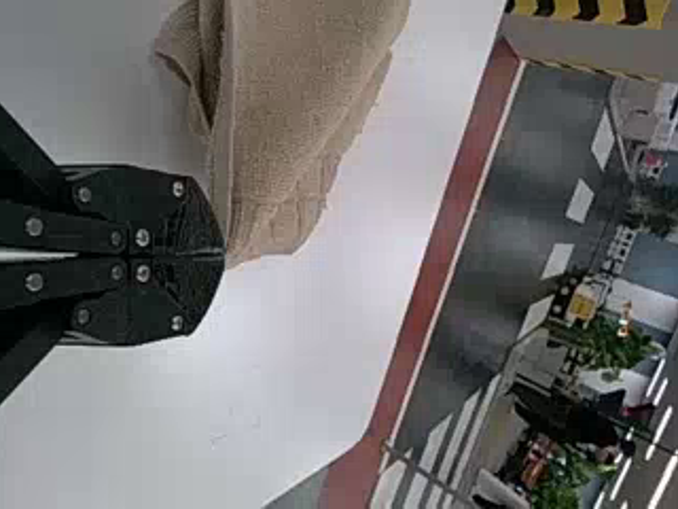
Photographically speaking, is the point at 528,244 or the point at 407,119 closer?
the point at 407,119

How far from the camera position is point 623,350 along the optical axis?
774.7 cm

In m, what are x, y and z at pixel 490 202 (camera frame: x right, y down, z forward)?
(1.123, -0.384, 3.321)

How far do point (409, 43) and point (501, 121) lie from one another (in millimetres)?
2729

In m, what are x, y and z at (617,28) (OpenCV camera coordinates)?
(1.216, -0.987, 1.894)

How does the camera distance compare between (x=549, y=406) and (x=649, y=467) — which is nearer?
(x=549, y=406)

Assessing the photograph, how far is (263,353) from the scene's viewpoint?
0.440 metres

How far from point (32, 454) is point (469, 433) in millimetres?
6295

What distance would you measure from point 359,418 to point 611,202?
36.739 feet

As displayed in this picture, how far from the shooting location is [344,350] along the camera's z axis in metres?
0.561

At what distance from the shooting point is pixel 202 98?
0.967ft

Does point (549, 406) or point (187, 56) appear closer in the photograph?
point (187, 56)

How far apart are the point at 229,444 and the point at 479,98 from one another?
250.7cm

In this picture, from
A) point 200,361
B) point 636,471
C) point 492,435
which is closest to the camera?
point 200,361

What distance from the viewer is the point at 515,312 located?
5.635 meters

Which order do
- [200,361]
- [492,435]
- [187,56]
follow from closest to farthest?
[187,56] < [200,361] < [492,435]

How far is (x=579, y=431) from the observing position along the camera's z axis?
5564 millimetres

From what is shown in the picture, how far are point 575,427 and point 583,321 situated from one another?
292.9 cm

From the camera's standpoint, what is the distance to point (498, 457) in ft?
29.166

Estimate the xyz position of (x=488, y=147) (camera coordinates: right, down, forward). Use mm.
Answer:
(966, -691, 2894)

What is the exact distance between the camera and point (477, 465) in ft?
23.596

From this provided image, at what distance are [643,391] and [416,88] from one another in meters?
14.446

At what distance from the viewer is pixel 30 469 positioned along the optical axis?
30.9cm
